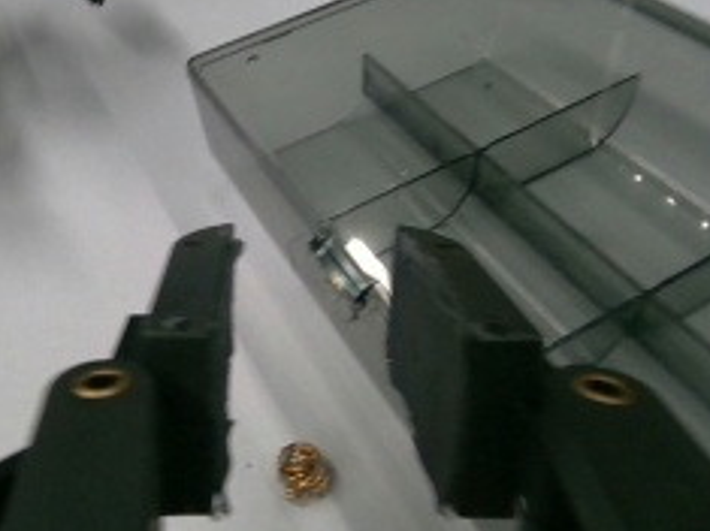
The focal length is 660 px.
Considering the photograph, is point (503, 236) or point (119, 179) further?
point (119, 179)

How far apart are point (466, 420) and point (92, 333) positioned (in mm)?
144

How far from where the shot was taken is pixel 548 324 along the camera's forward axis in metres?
0.184

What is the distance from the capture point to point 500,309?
8.0 cm

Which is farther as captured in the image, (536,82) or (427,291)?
(536,82)

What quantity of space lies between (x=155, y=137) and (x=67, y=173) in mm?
36

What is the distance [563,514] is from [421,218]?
0.448ft

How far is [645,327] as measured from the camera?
0.548 feet

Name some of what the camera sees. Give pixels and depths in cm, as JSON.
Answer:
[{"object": "tiny gold bead", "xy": [303, 466], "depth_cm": 15.4}]

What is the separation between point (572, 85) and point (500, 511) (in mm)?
190

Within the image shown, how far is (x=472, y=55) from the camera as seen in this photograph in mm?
255

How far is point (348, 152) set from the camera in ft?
0.756

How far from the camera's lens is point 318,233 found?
14.7 centimetres

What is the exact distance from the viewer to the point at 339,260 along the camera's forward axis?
0.471 feet

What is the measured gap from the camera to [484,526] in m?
0.149

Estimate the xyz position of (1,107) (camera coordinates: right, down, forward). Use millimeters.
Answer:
(-152, -68, 259)

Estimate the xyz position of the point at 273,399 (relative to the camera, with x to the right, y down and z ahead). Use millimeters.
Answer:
(-22, 35, 173)

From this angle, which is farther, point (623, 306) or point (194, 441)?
point (623, 306)
